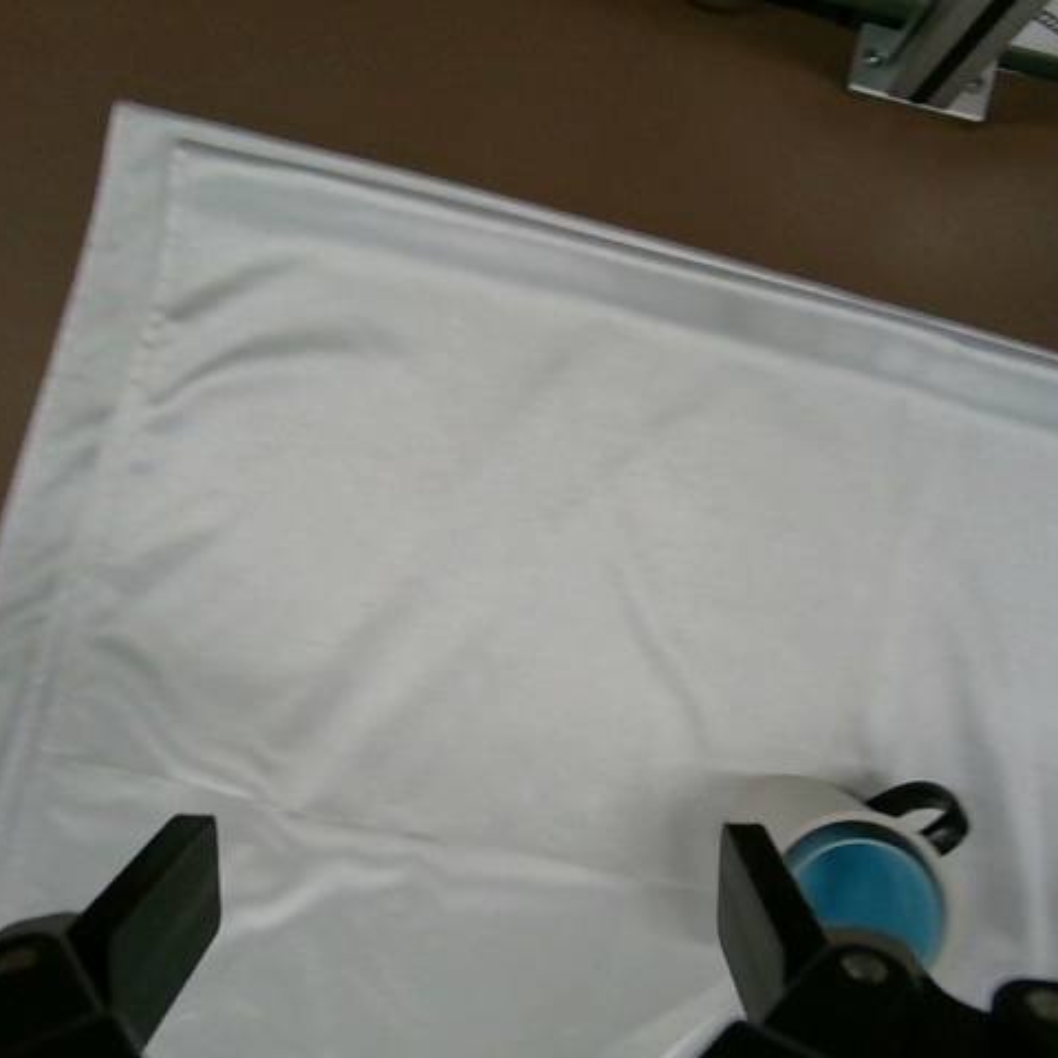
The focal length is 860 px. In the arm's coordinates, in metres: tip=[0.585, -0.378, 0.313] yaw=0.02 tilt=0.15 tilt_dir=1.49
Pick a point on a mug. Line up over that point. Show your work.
Mug: pixel (867, 871)
Spot straight below the gripper: (500, 682)
Gap right in the picture ≈ 0.168 m
Gap up in the picture ≈ -0.082 m
Picture right, in the arm's axes = (cos(yaw), sin(yaw)) = (cos(0.02), sin(0.02)) = (1.000, 0.020)
Picture up, in the arm's axes = (-sin(yaw), cos(yaw)) = (-0.020, 1.000)
Move = gap right × picture right + gap up × picture up = 0.168 × (1.000, 0.020) + (-0.082) × (-0.020, 1.000) = (0.170, -0.079) m
New position = tip + move = (0.585, -0.378) + (0.170, -0.079) = (0.755, -0.457) m
Distance to move = √(0.170² + (-0.079)²) = 0.187 m
Lined up before moving (within 0.02 m)? 0.187 ≥ 0.02, so no
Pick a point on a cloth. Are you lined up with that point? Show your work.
Cloth: pixel (457, 530)
Spot straight below the gripper: (500, 682)
Gap right in the picture ≈ -0.023 m
Gap up in the picture ≈ 0.085 m
Picture right, in the arm's axes = (cos(yaw), sin(yaw)) = (cos(0.02), sin(0.02)) = (1.000, 0.020)
Picture up, in the arm's axes = (-sin(yaw), cos(yaw)) = (-0.020, 1.000)
Move = gap right × picture right + gap up × picture up = -0.023 × (1.000, 0.020) + 0.085 × (-0.020, 1.000) = (-0.025, 0.085) m
New position = tip + move = (0.585, -0.378) + (-0.025, 0.085) = (0.560, -0.293) m
Distance to move = √((-0.025)² + 0.085²) = 0.089 m
Lined up (within 0.02 m)? 0.089 ≥ 0.02, so no
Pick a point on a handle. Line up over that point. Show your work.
Handle: pixel (922, 794)
Spot straight below the gripper: (500, 682)
Gap right in the picture ≈ 0.230 m
Gap up in the picture ≈ -0.067 m
Picture right, in the arm's axes = (cos(yaw), sin(yaw)) = (cos(0.02), sin(0.02)) = (1.000, 0.020)
Picture up, in the arm's axes = (-sin(yaw), cos(yaw)) = (-0.020, 1.000)
Move = gap right × picture right + gap up × picture up = 0.230 × (1.000, 0.020) + (-0.067) × (-0.020, 1.000) = (0.231, -0.062) m
New position = tip + move = (0.585, -0.378) + (0.231, -0.062) = (0.816, -0.440) m
Distance to move = √(0.231² + (-0.062)²) = 0.239 m
Lined up before moving (within 0.02 m)? 0.239 ≥ 0.02, so no
